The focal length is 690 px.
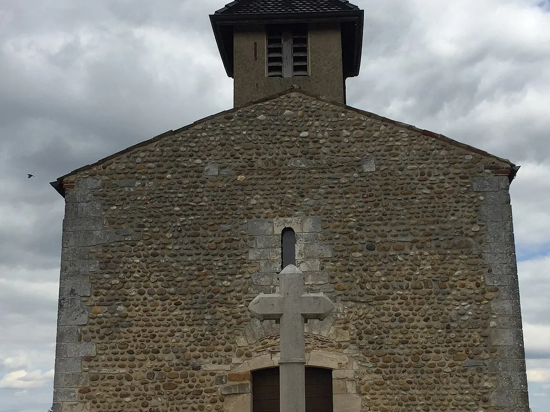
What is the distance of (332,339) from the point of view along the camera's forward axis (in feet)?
32.8

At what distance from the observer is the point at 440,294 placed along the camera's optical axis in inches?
393

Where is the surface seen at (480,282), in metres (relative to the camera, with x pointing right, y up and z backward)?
(3.03, -1.13, -9.93)

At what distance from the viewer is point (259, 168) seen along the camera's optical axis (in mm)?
10970

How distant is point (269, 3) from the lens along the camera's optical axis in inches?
567

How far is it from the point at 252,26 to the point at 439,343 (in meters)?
7.58

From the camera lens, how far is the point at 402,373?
9.77 metres

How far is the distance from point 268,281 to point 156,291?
1717 millimetres

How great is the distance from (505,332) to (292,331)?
15.2 feet

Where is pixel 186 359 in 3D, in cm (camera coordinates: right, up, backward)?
(-130, -226, -1016)

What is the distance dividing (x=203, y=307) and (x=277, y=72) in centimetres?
560

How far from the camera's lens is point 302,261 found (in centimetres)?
1040

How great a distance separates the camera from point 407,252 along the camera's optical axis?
1024 cm

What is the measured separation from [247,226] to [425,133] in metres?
3.20

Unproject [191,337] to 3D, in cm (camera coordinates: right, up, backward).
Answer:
(-123, -194, -1024)

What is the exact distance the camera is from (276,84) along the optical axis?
1370 cm

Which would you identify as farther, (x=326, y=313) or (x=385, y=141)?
(x=385, y=141)

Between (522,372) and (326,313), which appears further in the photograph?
(522,372)

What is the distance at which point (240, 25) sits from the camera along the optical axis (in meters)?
14.0

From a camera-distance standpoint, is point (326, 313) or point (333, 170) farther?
point (333, 170)

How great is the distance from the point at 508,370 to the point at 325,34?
25.1ft
